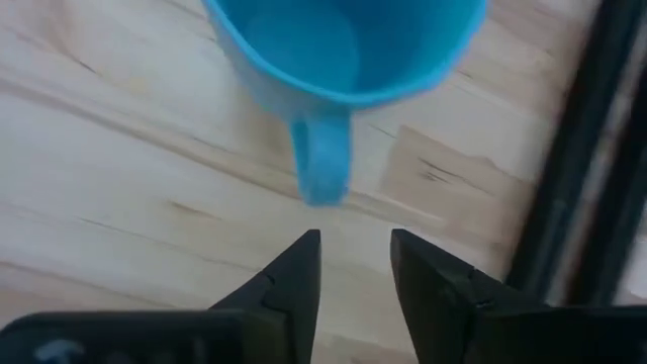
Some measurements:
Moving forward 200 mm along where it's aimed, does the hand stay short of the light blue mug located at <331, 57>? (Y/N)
N
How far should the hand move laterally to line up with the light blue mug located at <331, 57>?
7 mm left
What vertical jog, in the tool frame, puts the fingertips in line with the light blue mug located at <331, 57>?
58 mm up
